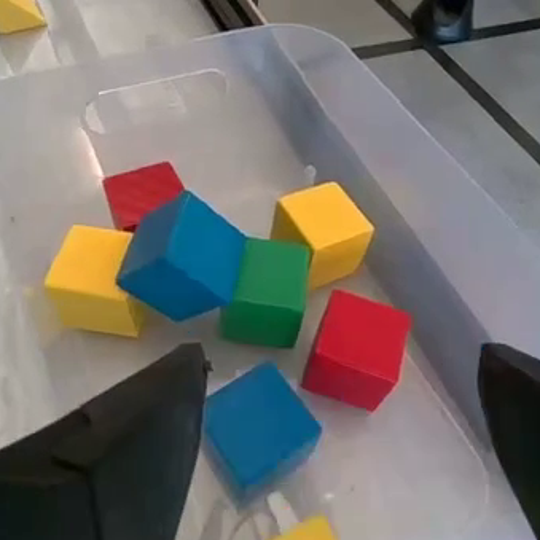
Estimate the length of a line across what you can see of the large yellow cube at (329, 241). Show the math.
Real span ≈ 4.2 cm
Edge pixels: (292, 193), (352, 271)
Apparent span = √((352 - 292)² + (271 - 193)²) = 98 px
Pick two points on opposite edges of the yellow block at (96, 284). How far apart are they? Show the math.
Real span ≈ 3.9 cm
Edge pixels: (90, 329), (104, 229)
Apparent span = √((104 - 90)² + (329 - 229)²) = 101 px
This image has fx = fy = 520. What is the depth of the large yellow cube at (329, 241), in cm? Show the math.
Distance = focal length × real span / apparent span = 520 × 4.2 / 98 = 22.3 cm
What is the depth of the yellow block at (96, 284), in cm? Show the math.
Distance = focal length × real span / apparent span = 520 × 3.9 / 101 = 20.1 cm
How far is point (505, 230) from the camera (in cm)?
17.2
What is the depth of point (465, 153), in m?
1.482
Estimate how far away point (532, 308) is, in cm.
17.6
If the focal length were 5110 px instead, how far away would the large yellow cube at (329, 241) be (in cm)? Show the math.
Distance = focal length × real span / apparent span = 5110 × 4.2 / 98 = 219.0 cm
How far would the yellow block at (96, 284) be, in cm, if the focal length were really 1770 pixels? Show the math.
Distance = focal length × real span / apparent span = 1770 × 3.9 / 101 = 68.3 cm
